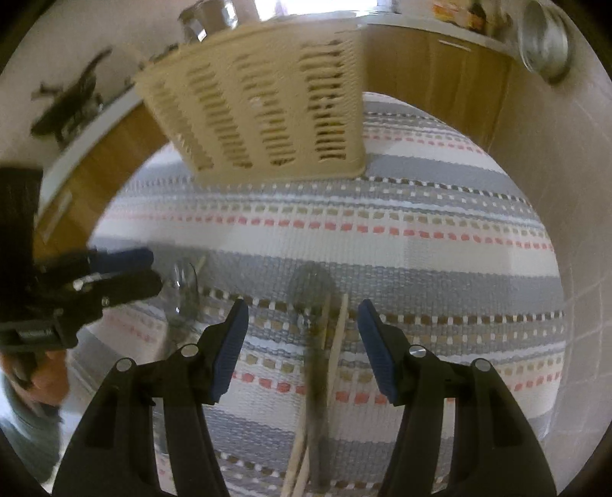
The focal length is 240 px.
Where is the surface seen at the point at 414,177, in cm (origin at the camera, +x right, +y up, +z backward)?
(10.5, 6.8, -20.4)

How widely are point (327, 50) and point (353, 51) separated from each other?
1.6 centimetres

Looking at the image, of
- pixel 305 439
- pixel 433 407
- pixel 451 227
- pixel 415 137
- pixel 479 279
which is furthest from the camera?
pixel 415 137

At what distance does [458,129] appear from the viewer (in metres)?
0.89

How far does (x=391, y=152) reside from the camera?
22.4 cm

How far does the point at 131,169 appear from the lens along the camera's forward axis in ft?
1.67

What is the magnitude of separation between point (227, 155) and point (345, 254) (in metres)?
0.14

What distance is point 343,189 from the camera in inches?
8.21

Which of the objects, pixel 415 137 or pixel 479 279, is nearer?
pixel 479 279

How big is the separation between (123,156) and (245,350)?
644 mm

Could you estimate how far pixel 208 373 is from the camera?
0.225ft

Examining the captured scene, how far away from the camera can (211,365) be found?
0.07 meters

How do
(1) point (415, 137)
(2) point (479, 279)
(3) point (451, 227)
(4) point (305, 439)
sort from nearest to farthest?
(4) point (305, 439)
(2) point (479, 279)
(3) point (451, 227)
(1) point (415, 137)

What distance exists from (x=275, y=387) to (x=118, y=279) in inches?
4.89

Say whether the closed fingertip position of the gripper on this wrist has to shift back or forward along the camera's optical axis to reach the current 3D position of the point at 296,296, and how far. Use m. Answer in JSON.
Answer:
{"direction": "forward", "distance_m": 0.039}

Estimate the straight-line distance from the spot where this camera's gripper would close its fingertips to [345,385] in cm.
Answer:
5.9

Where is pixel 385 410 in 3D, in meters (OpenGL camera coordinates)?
(0.052, -0.105, -0.120)

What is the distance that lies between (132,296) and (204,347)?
77 millimetres

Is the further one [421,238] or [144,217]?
[144,217]

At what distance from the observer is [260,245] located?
0.19 meters

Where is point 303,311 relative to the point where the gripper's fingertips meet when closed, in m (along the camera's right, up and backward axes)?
(-0.003, -0.008, -0.033)

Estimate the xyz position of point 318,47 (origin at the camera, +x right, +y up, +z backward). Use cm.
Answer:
(0.7, 12.4, -10.6)

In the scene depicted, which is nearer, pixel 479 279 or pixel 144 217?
pixel 479 279

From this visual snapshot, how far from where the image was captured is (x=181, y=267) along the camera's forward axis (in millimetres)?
196

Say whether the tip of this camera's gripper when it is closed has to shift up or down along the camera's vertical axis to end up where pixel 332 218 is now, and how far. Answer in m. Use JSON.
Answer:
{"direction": "up", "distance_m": 0.061}

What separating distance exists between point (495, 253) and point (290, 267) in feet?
0.58

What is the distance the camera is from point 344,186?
0.689 ft
